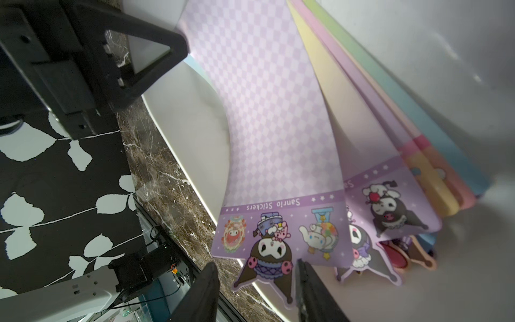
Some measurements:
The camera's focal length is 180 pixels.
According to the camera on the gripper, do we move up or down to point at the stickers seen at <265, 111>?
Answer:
Go up.
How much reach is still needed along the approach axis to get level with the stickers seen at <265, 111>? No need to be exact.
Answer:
Around 91 millimeters forward.
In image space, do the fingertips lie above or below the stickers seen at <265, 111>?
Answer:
In the photo, the fingertips are below the stickers seen at <265, 111>.
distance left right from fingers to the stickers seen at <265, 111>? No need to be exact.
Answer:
It's 7 millimeters right.
